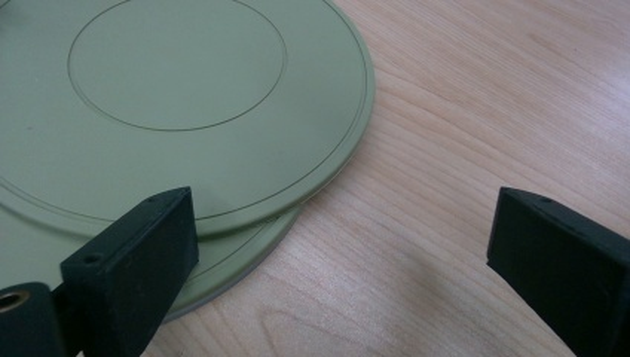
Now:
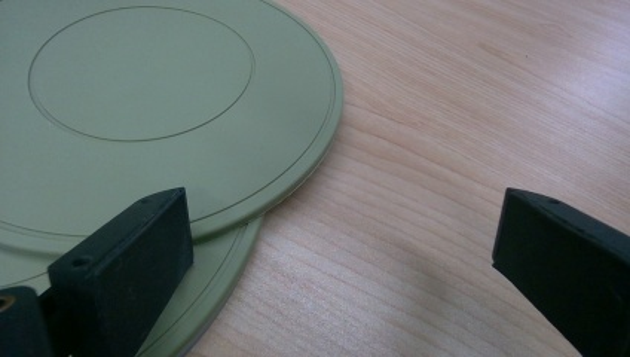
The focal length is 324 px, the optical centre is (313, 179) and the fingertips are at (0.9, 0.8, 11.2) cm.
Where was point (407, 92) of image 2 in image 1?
[455, 73]
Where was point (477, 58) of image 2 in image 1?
[526, 48]
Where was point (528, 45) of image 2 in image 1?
[578, 39]
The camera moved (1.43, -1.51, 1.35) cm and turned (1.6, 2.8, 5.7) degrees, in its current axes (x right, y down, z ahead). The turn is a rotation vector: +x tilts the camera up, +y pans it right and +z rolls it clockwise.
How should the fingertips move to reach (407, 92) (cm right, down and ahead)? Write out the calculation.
Match in image 1: (455, 73)
Lens distortion: small
Corrected for the turn = (455, 73) rotated by (-1.6, -2.8, -5.7) degrees = (425, 72)
Parallax in y = 72 - 92 = -20 px
Pixels from centre = 72 - 179 = -107 px
Depth = (focal length * move down - pixels from centre * move ahead) / parallax = (324 * (-1.51) - (-107) * 1.35) / (-20) = (-489.24 - (-144.45)) / (-20) = -344.79 / (-20) = 17.2 cm
Right of the camera = (x - centre x) * depth / focal length = (407 - 313) * 17.2 / 324 = 5.0 cm
Down from the camera = (y - centre y) * depth / focal length = (92 - 179) * 17.2 / 324 = -4.6 cm
From the fingertips = (right, down, depth) - fingertips = (5.0, -4.6, 17.2) - (0.9, 0.8, 11.2) = (4.1, -5.4, 6.0) cm
Between the fingers? no
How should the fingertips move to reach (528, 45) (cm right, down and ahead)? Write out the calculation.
Match in image 1: (578, 39)
Lens distortion: small
Corrected for the turn = (578, 39) rotated by (-1.6, -2.8, -5.7) degrees = (536, 31)
Parallax in y = 31 - 45 = -14 px
Pixels from centre = 31 - 179 = -148 px
Depth = (focal length * move down - pixels from centre * move ahead) / parallax = (324 * (-1.51) - (-148) * 1.35) / (-14) = (-489.24 - (-199.8)) / (-14) = -289.44 / (-14) = 20.7 cm
Right of the camera: about 13.9 cm
Down from the camera: about -8.6 cm
From the fingertips = (right, down, depth) - fingertips = (13.9, -8.6, 20.7) - (0.9, 0.8, 11.2) = (13.0, -9.4, 9.5) cm
Between the fingers? no
